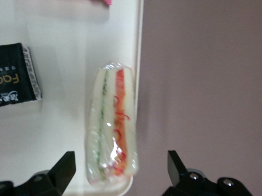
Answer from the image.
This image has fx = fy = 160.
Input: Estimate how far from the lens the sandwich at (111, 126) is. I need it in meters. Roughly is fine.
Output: 0.17
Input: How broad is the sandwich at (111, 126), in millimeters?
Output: 53
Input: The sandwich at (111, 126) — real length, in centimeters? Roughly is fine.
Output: 16
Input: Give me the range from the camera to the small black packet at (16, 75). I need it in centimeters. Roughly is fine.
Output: 19
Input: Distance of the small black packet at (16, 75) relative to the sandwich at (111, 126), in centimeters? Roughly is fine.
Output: 13
